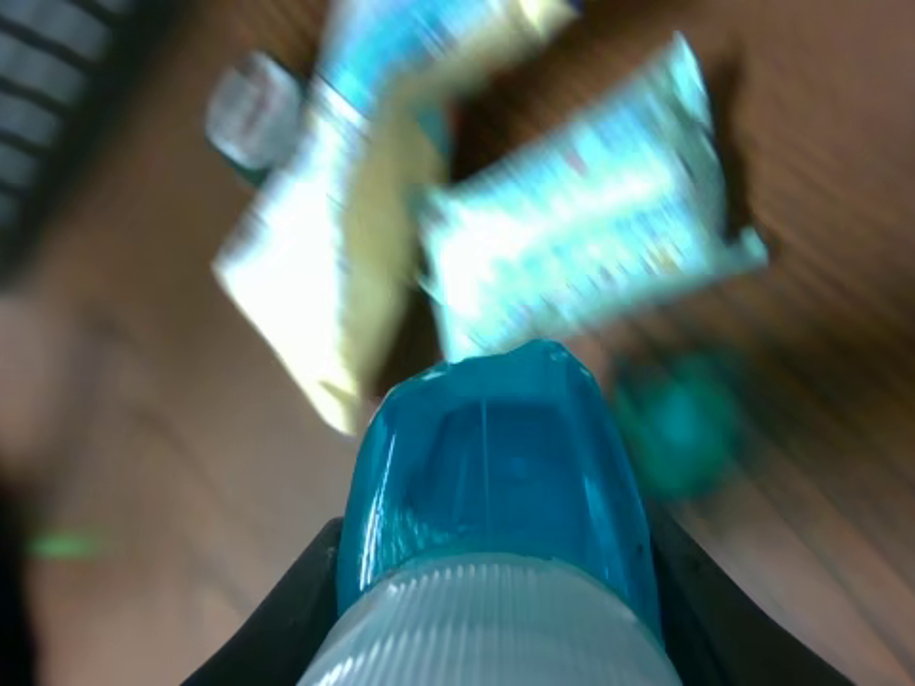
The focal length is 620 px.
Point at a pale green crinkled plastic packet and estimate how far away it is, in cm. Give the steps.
Position in the image: (578, 235)
Opposite edges: (429, 259), (715, 152)
Span in the image = sqrt((715 - 429)**2 + (259 - 152)**2) = 305 px
Physical span ~ 10.8 cm
Depth = focal length * physical span / span in the image = 620 * 10.8 / 305 = 22.0 cm
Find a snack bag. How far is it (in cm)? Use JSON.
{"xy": [315, 265], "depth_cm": 23.6}
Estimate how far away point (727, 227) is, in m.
0.210
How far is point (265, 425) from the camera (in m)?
0.320
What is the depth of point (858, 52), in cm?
19.9
